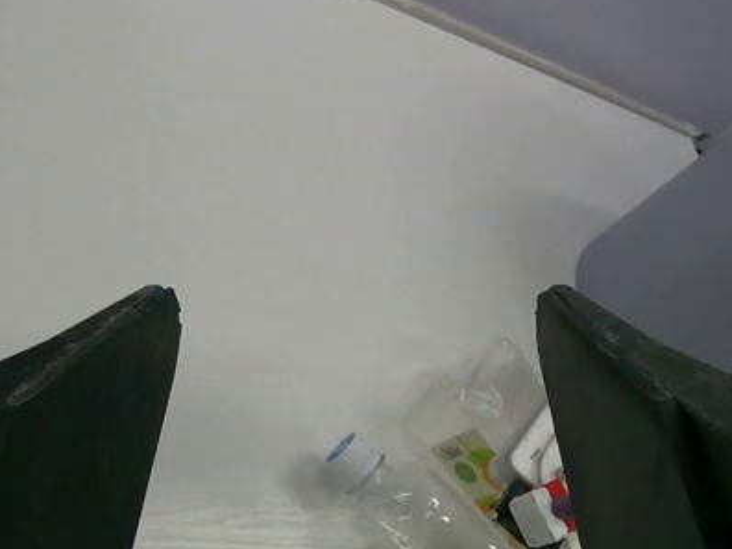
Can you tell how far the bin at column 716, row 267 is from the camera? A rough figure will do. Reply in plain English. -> Depth: 56 cm.
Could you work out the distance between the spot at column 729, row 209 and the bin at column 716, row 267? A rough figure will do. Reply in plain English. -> Roughly 5 cm in a straight line.
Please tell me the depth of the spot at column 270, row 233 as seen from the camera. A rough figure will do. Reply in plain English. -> The depth is 53 cm.
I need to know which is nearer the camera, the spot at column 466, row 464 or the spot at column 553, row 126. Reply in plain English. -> The spot at column 466, row 464 is closer.
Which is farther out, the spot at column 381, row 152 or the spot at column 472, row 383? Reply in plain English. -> The spot at column 381, row 152 is further.
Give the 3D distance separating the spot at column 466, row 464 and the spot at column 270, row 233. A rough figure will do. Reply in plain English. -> I'd say 21 cm.
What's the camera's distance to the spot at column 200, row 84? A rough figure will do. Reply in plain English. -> Around 55 cm.
